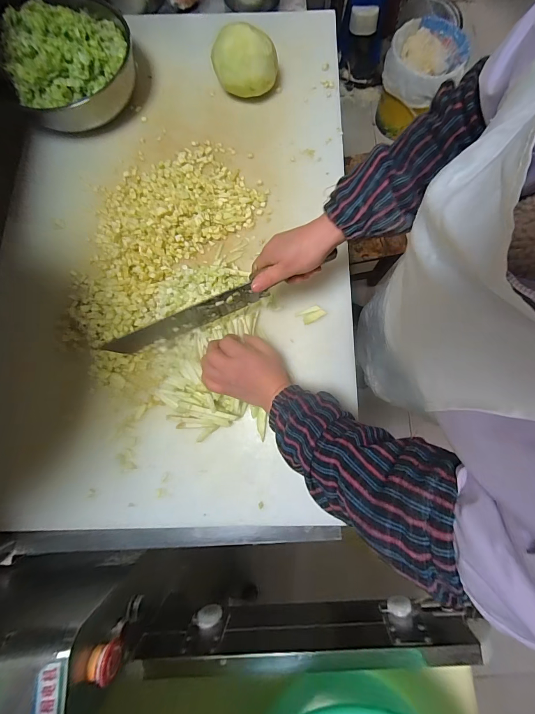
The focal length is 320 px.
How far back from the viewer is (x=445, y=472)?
264mm

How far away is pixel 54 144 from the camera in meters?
0.58

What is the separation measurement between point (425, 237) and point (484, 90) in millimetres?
162

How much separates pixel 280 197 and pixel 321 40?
0.38 meters

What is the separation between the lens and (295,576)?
54.94 inches

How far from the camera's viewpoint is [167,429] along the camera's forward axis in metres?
0.55

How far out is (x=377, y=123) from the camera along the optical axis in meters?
1.36

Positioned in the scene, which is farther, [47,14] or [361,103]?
[361,103]

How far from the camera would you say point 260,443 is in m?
0.54

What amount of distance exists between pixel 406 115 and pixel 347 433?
1.63m

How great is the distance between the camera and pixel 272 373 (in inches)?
18.60

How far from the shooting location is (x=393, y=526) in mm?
280

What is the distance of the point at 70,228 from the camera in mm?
584

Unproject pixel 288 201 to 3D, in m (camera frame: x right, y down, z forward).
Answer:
(0.039, -0.295, 0.562)

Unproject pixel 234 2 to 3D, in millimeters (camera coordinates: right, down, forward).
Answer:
(-76, -785, 601)

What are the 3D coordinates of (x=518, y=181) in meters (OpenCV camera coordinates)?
(0.123, -0.086, 0.138)

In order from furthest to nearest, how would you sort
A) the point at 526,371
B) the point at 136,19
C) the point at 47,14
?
the point at 136,19 > the point at 47,14 > the point at 526,371

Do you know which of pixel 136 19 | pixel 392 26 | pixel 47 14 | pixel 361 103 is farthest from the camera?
pixel 361 103

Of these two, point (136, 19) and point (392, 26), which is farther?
point (392, 26)

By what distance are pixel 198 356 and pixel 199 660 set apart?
0.45 metres

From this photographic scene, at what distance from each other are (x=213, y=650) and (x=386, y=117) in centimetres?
185.8

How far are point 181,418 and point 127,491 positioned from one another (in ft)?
0.43
